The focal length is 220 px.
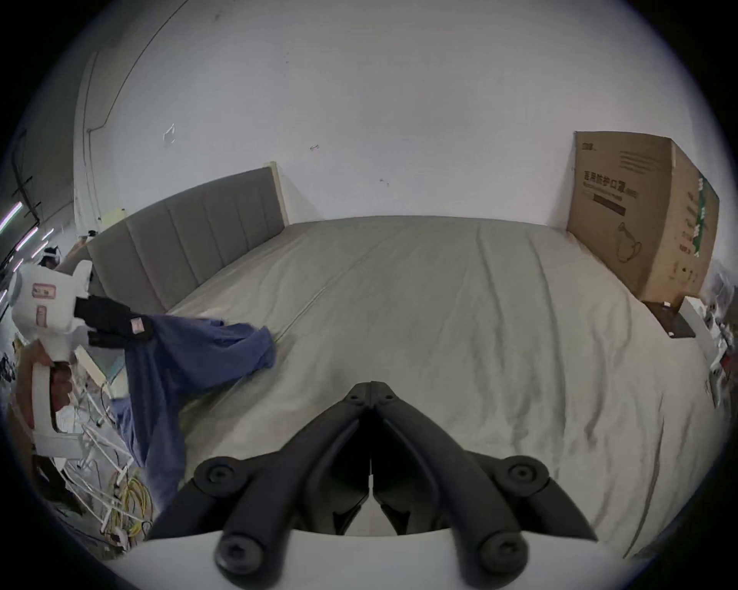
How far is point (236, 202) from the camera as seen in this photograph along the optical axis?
789 mm

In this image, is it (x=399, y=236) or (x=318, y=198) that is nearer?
(x=399, y=236)

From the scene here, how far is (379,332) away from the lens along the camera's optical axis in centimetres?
37.2

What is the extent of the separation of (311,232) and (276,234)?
28.4 centimetres

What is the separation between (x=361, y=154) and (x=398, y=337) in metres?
0.900

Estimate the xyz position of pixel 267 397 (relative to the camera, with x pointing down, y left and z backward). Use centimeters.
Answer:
(15.3, 15.1, -28.0)

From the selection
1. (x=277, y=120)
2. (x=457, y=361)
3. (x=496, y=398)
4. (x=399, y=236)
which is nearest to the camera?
(x=496, y=398)

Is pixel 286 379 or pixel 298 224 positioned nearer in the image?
pixel 286 379

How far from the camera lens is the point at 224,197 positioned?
725 millimetres

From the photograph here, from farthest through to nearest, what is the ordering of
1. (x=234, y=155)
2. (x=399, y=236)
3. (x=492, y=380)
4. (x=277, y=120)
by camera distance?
1. (x=234, y=155)
2. (x=277, y=120)
3. (x=399, y=236)
4. (x=492, y=380)

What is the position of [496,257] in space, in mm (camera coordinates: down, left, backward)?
(-107, -361, -547)

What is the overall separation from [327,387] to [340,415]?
23.2cm

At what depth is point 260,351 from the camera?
32.4 cm

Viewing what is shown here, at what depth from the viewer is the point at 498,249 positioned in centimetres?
58.7

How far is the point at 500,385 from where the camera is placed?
25.0cm

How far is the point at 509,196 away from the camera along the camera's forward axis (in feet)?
2.599

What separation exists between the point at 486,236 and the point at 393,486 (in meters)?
0.791

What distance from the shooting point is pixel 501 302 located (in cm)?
39.2

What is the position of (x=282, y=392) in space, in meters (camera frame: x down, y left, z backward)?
(0.144, 0.129, -0.288)

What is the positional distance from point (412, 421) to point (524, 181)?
3.588ft

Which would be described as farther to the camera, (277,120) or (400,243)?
(277,120)

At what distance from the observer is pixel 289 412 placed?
25.9 cm

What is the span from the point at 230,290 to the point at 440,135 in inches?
39.34
